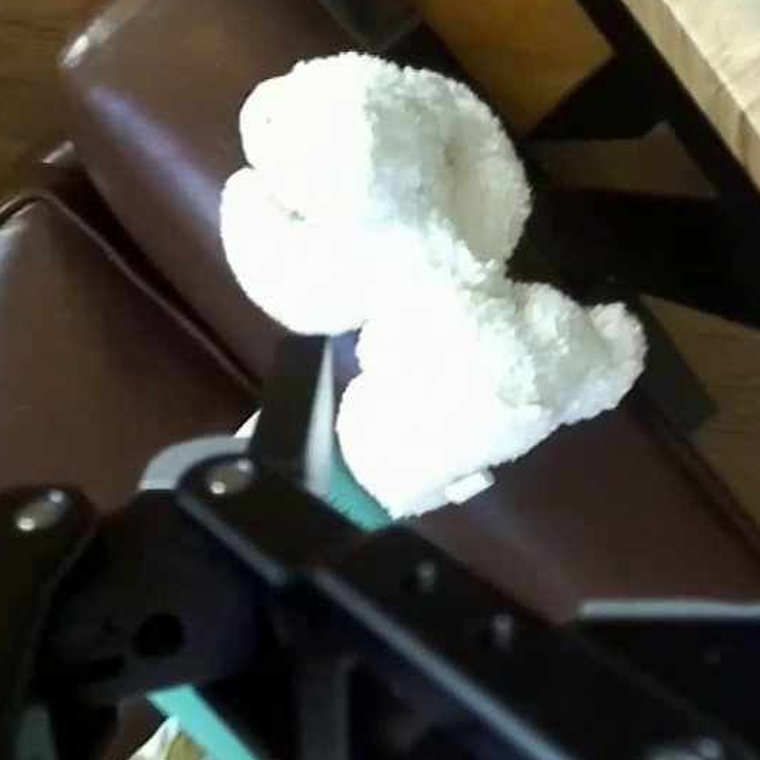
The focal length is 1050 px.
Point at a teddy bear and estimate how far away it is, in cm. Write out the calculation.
Position in the image: (377, 201)
Endpoints: (295, 67), (527, 451)
Span in pixels = √((527 − 295)² + (451 − 67)²) = 449 px
Physical span ≈ 16.0 cm
Depth = focal length × physical span / span in pixels = 1050 × 16.0 / 449 = 37.4 cm
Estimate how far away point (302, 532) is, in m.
0.10
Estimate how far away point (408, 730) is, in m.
0.10
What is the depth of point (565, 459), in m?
0.46
